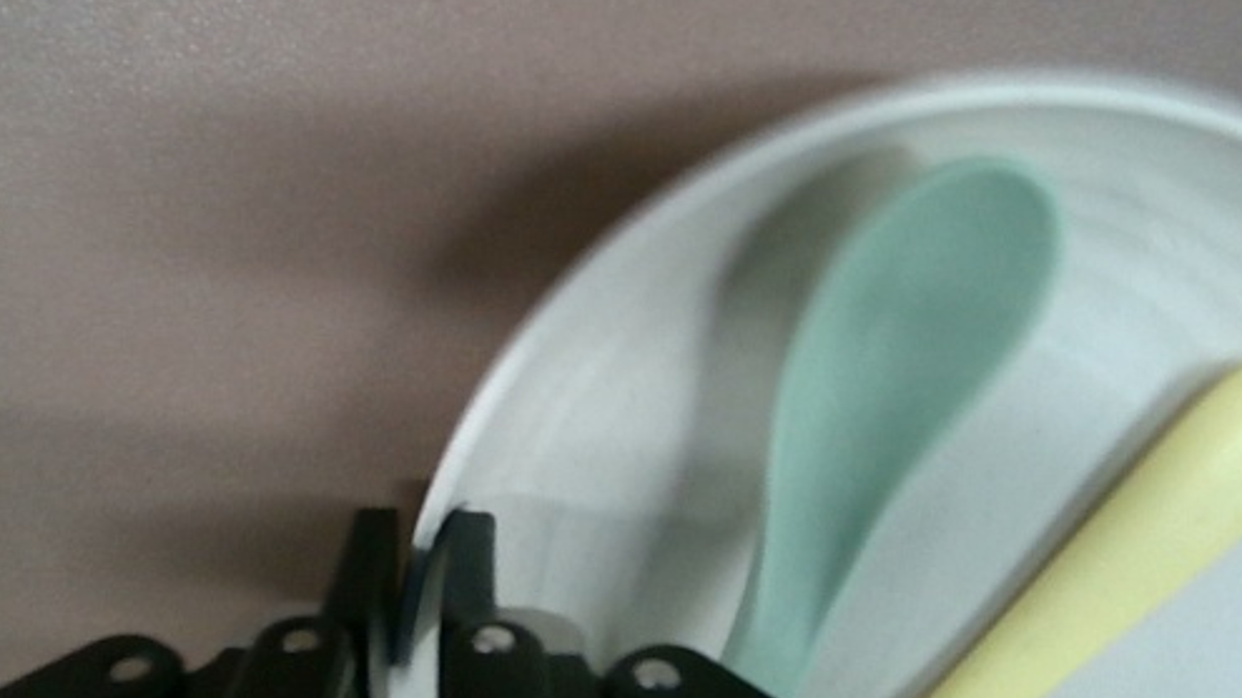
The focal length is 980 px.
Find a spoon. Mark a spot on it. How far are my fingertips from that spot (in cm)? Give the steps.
Where the fingertips would meet: at (421, 607), depth ≈ 16.4 cm
Spoon: at (899, 355), depth ≈ 16.5 cm
Ahead = object depth - fingertip depth = 16.5 - 16.4 = 0.1 cm
Right of the fingertips ≈ 8.2 cm
Down from the fingertips ≈ -4.2 cm
Distance = √(ahead² + right² + down²) = √(0.1² + 8.2² + (-4.2)²) = 9.2 cm
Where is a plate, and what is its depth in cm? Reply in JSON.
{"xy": [626, 408], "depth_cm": 16.8}
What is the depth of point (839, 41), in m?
0.166
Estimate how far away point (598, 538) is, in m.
0.171
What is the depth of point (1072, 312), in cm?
17.2
